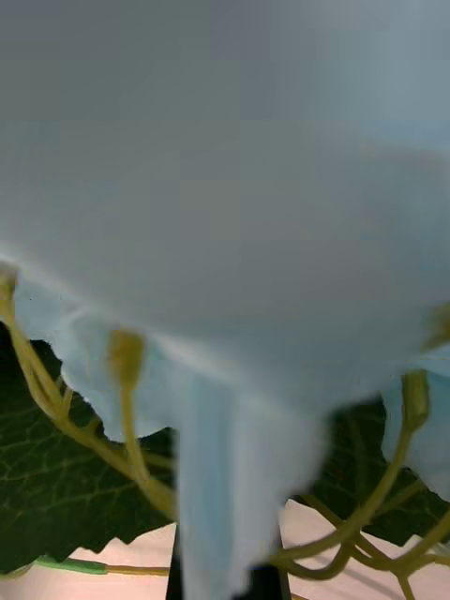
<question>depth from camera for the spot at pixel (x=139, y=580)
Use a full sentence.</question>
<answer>The z-distance from the camera to the spot at pixel (x=139, y=580) is 17.4 centimetres.</answer>
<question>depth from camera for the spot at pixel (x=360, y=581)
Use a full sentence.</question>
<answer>The z-distance from the camera to the spot at pixel (x=360, y=581) is 14.1 centimetres.</answer>
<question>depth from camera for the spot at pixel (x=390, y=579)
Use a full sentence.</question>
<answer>The z-distance from the camera to the spot at pixel (x=390, y=579) is 13.8 centimetres.</answer>
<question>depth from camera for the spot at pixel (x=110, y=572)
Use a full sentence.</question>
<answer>The z-distance from the camera to the spot at pixel (x=110, y=572) is 17.8 centimetres.</answer>
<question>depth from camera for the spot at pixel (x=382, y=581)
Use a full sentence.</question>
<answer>The z-distance from the camera to the spot at pixel (x=382, y=581) is 13.8 centimetres.</answer>
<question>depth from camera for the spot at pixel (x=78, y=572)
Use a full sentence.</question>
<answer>The z-distance from the camera to the spot at pixel (x=78, y=572) is 18.4 centimetres.</answer>
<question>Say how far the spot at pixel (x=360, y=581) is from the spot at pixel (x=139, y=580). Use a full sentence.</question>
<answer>A straight line from the spot at pixel (x=360, y=581) to the spot at pixel (x=139, y=580) would be 10.2 centimetres long.</answer>
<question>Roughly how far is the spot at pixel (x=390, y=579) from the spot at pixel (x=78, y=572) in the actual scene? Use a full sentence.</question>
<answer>From the spot at pixel (x=390, y=579) to the spot at pixel (x=78, y=572) it is 14.7 centimetres.</answer>
